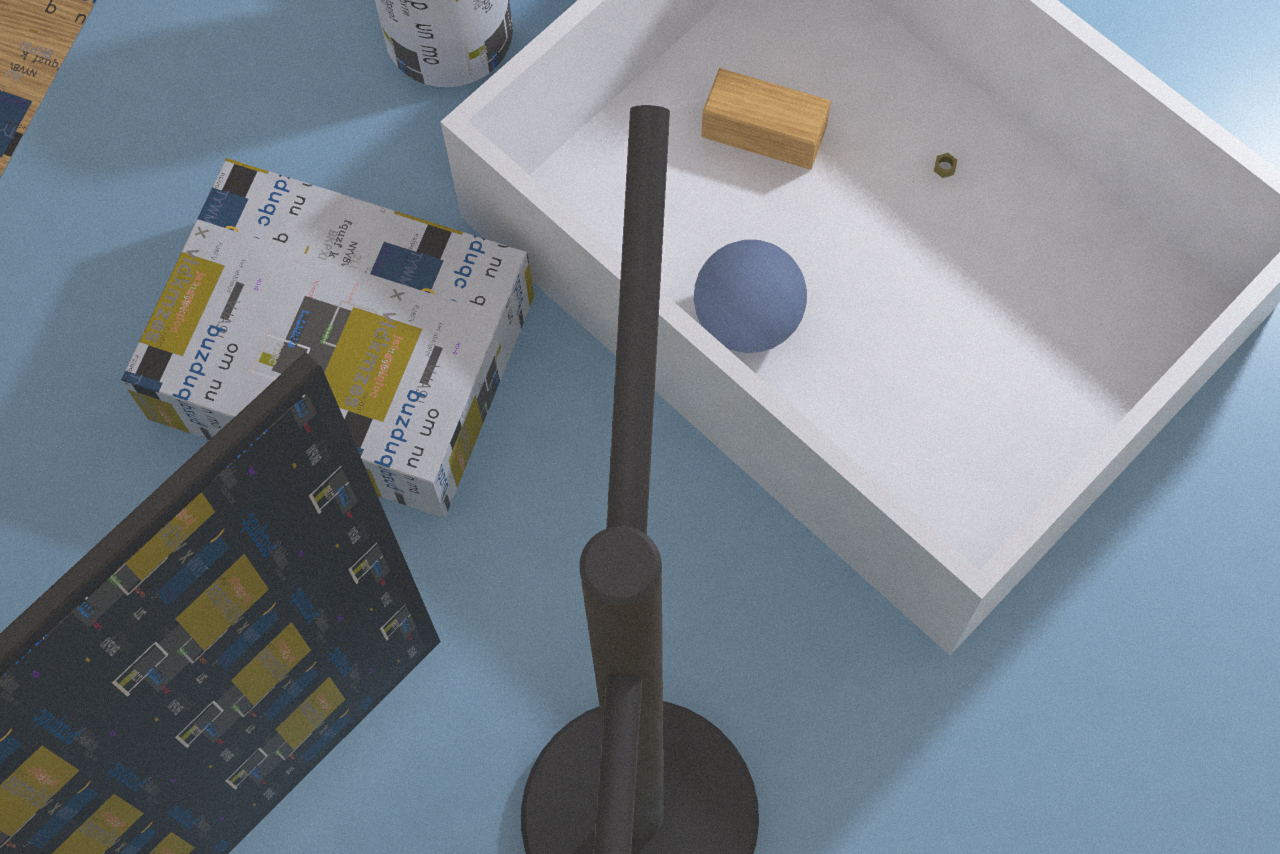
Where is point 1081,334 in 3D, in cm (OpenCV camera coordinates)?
(26.6, -5.6, 118.3)

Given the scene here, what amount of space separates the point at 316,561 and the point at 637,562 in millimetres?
217

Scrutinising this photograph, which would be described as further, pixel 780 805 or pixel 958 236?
pixel 958 236

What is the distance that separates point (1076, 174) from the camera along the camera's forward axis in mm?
1221

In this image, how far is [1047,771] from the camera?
109.4cm

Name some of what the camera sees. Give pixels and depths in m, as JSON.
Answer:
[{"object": "ball", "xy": [750, 296], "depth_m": 1.125}, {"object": "nut", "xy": [945, 159], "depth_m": 1.222}]

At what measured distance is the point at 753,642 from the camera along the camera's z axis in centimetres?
112.2

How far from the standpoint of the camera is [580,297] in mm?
1151

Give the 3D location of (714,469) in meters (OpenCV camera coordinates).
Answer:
(0.044, 0.025, 1.159)

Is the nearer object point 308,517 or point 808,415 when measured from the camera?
point 308,517

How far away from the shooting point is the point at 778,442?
1070 mm

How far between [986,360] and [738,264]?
167mm

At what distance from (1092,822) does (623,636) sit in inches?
20.42

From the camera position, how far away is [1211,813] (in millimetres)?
1085

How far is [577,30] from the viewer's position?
113.4cm

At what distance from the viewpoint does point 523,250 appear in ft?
3.836

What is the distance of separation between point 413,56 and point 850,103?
0.275 m

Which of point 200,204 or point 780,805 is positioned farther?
point 200,204
